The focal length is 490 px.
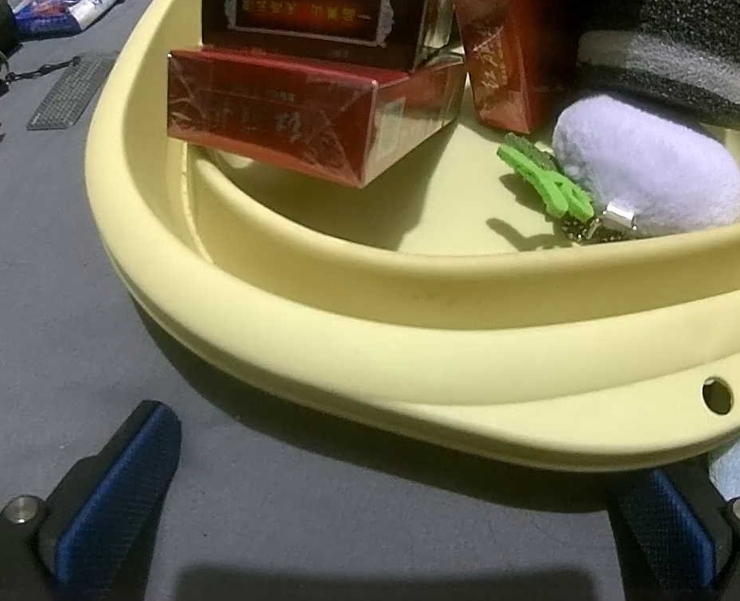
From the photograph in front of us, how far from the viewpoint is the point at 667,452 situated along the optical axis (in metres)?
0.066

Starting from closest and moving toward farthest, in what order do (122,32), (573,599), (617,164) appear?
(573,599)
(617,164)
(122,32)

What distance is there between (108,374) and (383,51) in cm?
10.4

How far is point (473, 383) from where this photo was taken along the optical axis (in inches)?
2.73

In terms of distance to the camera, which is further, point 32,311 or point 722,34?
point 32,311

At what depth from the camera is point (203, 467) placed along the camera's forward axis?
103mm

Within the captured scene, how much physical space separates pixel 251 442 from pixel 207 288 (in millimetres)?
44

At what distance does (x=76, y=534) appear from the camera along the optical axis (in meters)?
0.065

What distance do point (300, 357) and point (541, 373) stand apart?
0.036 meters

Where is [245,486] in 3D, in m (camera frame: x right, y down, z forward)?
(-0.028, 0.042, 0.101)

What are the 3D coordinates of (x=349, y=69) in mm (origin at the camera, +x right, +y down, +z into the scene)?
(-4, -47, 91)

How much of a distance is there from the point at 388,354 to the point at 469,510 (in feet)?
0.166

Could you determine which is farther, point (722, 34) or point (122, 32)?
point (122, 32)

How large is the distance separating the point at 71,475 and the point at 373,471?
0.064m

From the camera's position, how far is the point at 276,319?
7.6 centimetres

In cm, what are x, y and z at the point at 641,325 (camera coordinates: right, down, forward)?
(4.3, 0.5, 6.9)

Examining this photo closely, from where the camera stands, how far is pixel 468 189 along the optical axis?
5.59 inches

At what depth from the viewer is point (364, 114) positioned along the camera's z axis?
8.8 cm

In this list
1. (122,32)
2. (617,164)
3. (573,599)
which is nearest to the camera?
(573,599)

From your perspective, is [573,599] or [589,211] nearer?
[573,599]

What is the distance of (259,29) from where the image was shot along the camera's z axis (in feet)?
0.319

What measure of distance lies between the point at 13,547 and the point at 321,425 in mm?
72

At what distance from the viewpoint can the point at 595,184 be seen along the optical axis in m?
0.117
